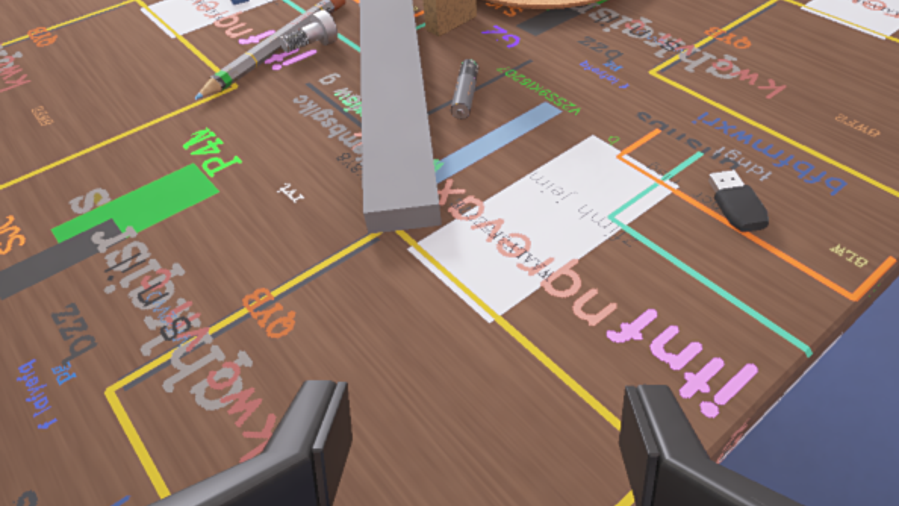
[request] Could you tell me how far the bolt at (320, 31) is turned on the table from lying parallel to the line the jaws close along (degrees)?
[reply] Roughly 43°.
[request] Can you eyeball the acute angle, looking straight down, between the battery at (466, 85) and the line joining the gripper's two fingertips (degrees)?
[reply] Roughly 85°.
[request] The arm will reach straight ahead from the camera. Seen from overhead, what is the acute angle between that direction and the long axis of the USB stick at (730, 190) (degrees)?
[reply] Roughly 3°.
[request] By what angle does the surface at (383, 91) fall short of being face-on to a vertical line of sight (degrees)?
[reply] Roughly 0°.
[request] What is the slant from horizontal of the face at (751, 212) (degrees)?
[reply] Roughly 5°.
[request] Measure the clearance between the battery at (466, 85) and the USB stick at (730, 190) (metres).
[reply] Roughly 0.13m.
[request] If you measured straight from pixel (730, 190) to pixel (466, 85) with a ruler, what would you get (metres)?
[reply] Roughly 0.15m.
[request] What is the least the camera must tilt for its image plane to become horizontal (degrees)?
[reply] Roughly 44°.
